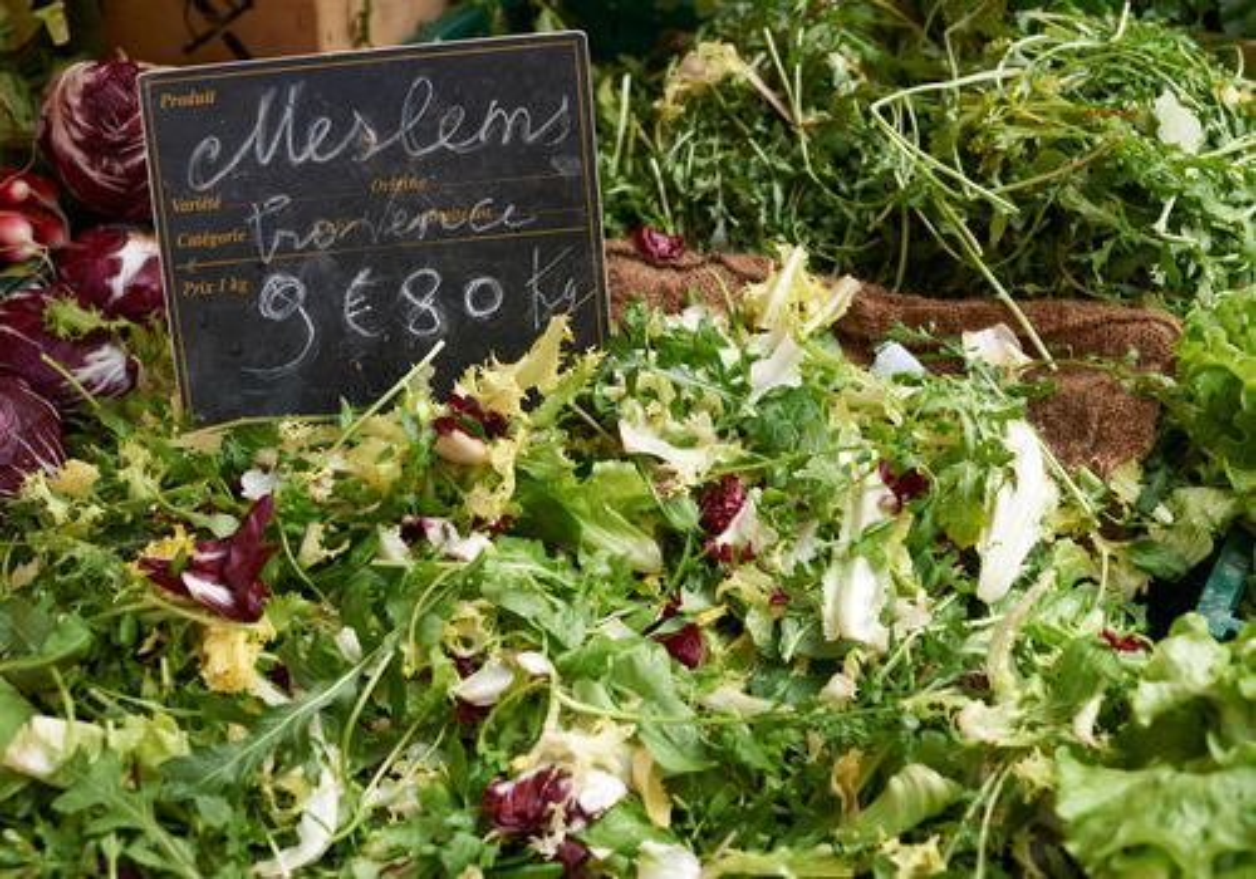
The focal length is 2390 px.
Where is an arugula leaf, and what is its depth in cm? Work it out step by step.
Pixel: (257, 742)
Edge pixels: (169, 794), (390, 656)
Span in pixels = sqrt((390 - 169)^2 + (794 - 656)^2) = 261 px
Actual span ≈ 10.2 cm
Distance = focal length * actual span / span in pixels = 2390 * 10.2 / 261 = 93.4 cm
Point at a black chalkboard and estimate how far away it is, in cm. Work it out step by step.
Pixel: (373, 214)
Edge pixels: (167, 269), (594, 159)
Span in pixels = sqrt((594 - 167)^2 + (269 - 159)^2) = 441 px
Actual span ≈ 20.7 cm
Distance = focal length * actual span / span in pixels = 2390 * 20.7 / 441 = 112.2 cm
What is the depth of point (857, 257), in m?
1.314
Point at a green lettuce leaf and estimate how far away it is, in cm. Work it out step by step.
Pixel: (903, 804)
Edge pixels: (842, 840), (950, 779)
Span in pixels = sqrt((950 - 842)^2 + (840 - 779)^2) = 124 px
Actual span ≈ 4.8 cm
Distance = focal length * actual span / span in pixels = 2390 * 4.8 / 124 = 92.5 cm
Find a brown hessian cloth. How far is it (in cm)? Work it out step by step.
Pixel: (877, 312)
Edge pixels: (606, 252), (1154, 403)
Span in pixels = sqrt((1154 - 606)^2 + (403 - 252)^2) = 568 px
Actual span ≈ 28.5 cm
Distance = focal length * actual span / span in pixels = 2390 * 28.5 / 568 = 119.9 cm
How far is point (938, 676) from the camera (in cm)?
98.2
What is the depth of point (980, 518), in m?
1.059
